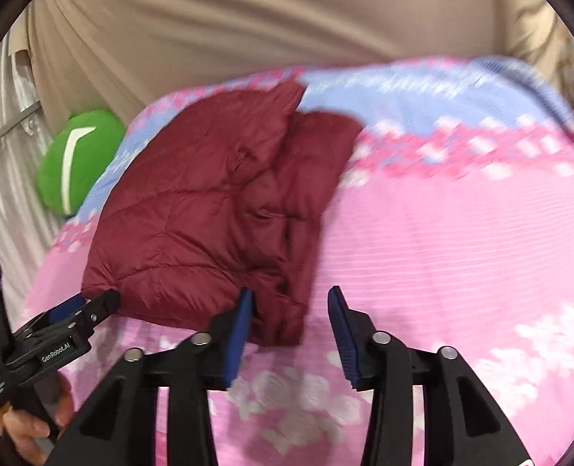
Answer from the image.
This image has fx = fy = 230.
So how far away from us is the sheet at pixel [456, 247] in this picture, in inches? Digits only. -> 6.1
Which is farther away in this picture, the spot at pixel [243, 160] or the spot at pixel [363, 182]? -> spot at pixel [363, 182]
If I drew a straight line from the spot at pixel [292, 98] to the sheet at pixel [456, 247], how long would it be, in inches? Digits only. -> 8.0
